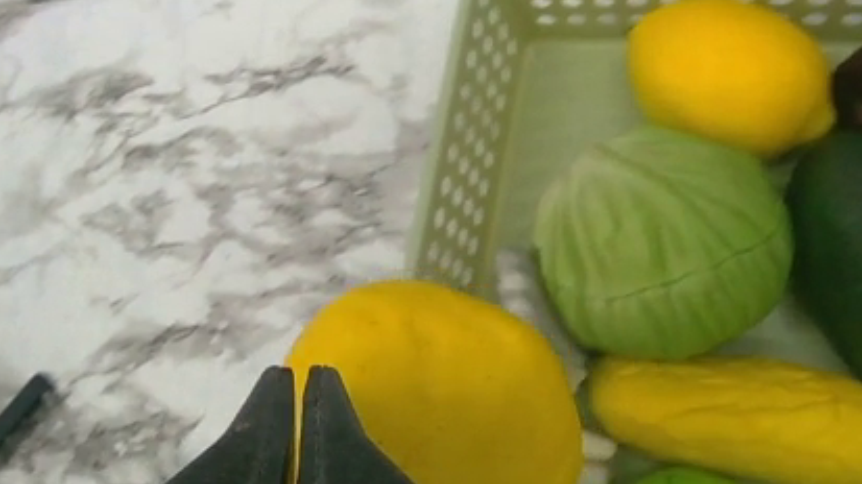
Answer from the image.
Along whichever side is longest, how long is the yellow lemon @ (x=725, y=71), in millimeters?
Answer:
Along its longest axis, the yellow lemon @ (x=725, y=71) measures 85 mm.
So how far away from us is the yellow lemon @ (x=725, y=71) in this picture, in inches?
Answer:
Looking through the camera, the yellow lemon @ (x=725, y=71) is about 13 in away.
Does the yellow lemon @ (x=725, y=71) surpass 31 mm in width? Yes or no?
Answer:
yes
